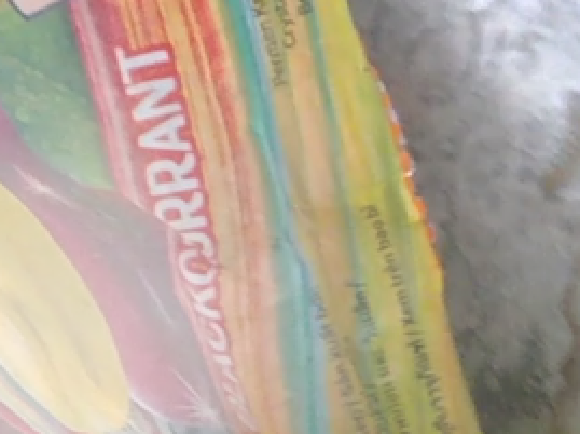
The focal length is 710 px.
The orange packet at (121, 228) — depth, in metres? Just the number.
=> 0.085
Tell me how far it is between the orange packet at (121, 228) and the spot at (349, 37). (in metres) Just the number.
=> 0.035
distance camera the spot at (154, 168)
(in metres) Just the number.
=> 0.079
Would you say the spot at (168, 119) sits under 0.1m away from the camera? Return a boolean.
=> True
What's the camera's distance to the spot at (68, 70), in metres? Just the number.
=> 0.082
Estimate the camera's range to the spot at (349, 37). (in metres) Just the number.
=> 0.070
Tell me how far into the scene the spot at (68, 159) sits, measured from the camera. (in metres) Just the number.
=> 0.085
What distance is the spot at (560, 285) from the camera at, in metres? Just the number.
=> 0.074
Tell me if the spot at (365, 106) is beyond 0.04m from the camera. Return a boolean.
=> True
